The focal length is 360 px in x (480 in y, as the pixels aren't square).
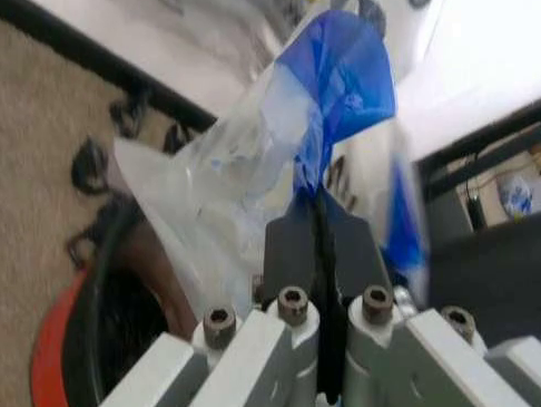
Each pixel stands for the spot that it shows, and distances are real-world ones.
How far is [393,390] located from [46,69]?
1.981 ft

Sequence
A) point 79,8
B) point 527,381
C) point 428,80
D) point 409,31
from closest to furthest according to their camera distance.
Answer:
point 527,381
point 409,31
point 79,8
point 428,80

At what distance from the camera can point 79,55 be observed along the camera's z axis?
554 millimetres

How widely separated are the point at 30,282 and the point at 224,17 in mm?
352

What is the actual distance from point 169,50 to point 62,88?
164 millimetres

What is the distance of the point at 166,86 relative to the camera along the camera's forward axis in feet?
2.013

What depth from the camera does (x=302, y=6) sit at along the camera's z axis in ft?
1.450

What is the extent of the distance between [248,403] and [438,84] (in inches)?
25.44

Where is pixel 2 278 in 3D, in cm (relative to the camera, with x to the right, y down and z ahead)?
(-32.6, 6.8, 44.5)

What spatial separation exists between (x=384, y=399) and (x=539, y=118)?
1305 mm

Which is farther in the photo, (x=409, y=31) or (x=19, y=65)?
(x=19, y=65)

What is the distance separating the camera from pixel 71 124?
1.784 feet

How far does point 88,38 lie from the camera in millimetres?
538

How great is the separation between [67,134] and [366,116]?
518mm

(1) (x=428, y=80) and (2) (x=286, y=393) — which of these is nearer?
(2) (x=286, y=393)

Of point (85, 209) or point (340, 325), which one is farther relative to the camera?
point (85, 209)

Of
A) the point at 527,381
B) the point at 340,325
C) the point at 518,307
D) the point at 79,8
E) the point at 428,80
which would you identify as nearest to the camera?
the point at 527,381

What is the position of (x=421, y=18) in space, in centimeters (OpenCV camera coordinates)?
(17.3, -15.8, 40.5)

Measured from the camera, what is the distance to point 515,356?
0.229 ft

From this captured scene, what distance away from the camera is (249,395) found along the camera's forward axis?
0.065 metres

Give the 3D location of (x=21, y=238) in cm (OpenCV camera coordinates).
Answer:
(-31.8, 3.3, 46.8)

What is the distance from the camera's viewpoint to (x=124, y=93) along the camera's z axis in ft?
2.004

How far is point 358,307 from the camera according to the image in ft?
0.298
